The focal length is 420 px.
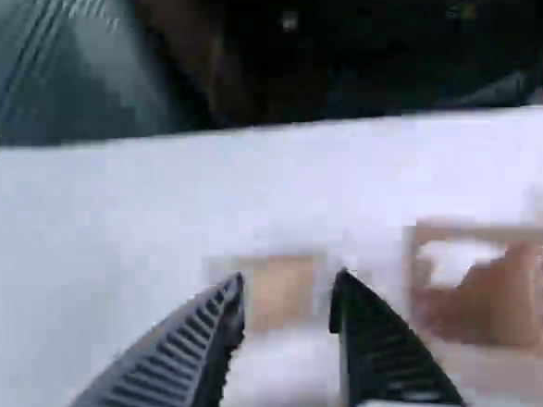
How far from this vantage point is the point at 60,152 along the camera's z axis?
1.781 feet

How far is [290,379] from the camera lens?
354mm

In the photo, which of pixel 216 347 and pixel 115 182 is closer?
pixel 216 347

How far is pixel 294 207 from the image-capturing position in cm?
44.4

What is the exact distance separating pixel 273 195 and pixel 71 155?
10.82 inches

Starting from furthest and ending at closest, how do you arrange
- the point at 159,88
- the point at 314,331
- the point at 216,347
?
1. the point at 159,88
2. the point at 314,331
3. the point at 216,347

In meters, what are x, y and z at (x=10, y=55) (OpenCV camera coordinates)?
(-0.425, -0.240, 0.683)

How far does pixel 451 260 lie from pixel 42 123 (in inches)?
27.75

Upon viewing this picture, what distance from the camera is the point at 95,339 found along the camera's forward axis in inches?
15.87

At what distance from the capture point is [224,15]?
48.22 inches

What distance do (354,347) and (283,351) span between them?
287mm

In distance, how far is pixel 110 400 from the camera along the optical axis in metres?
0.081

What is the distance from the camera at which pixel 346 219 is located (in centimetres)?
42.6

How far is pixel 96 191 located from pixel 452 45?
635 mm

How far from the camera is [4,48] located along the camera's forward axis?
2.206 ft

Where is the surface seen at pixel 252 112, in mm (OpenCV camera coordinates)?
(-58, -271, 1249)

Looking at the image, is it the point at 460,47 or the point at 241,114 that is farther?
the point at 241,114
